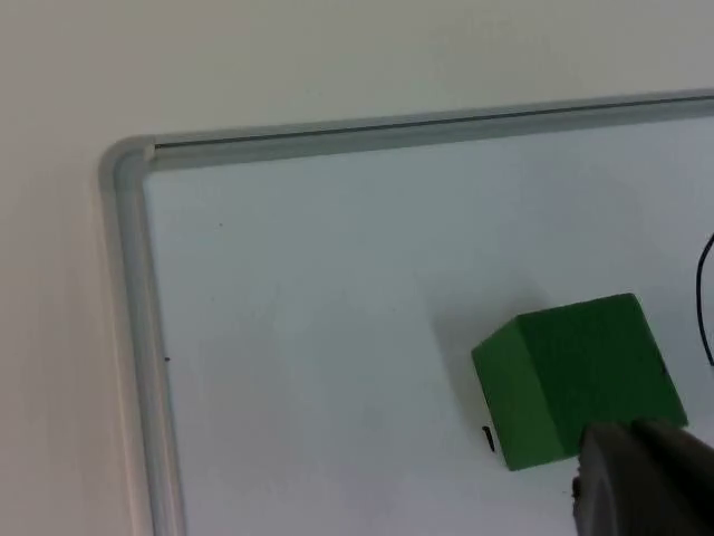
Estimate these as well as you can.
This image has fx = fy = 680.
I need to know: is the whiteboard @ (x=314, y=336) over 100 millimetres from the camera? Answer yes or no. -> yes
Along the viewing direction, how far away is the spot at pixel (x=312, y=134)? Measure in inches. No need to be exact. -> 13 inches.
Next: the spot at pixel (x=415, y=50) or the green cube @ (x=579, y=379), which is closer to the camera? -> The green cube @ (x=579, y=379) is closer to the camera.
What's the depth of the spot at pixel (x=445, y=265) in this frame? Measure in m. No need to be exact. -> It's roughly 0.31 metres from the lens.
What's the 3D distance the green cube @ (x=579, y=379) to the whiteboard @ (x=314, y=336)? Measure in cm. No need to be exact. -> Close to 11 centimetres.
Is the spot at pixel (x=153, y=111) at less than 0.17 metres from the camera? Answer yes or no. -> no
